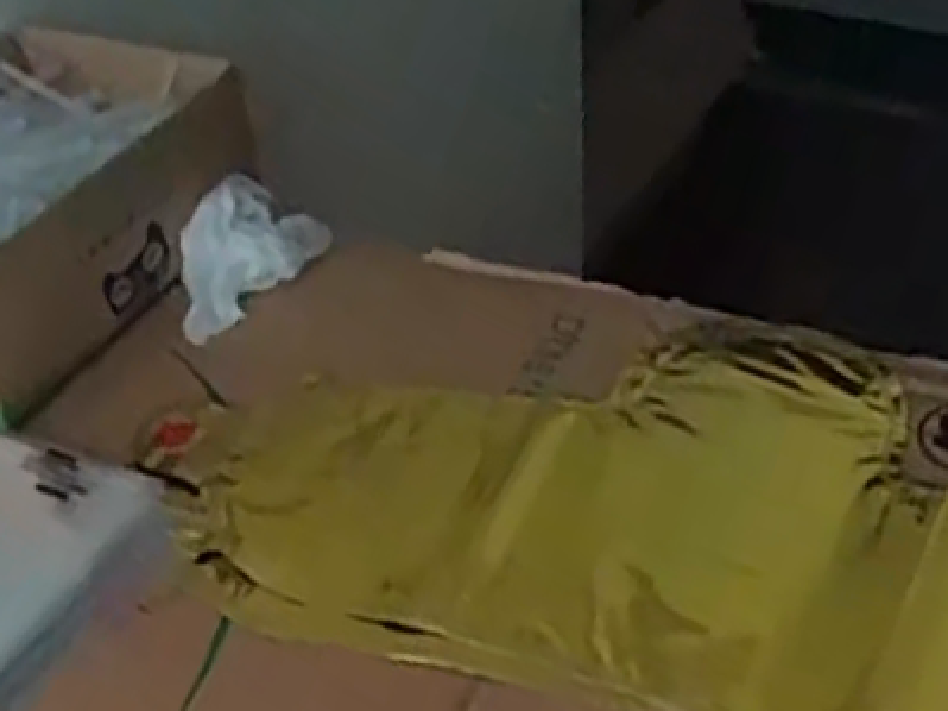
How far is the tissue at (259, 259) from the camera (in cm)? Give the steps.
Edges: (184, 336), (321, 221)
Real size ≈ 7.6 cm
Size in the image = √((321 − 184)² + (336 − 221)²) = 179 px
Focal length ≈ 1440 px
Depth = focal length × real size ÷ size in the image = 1440 × 7.6 ÷ 179 = 61.1 cm
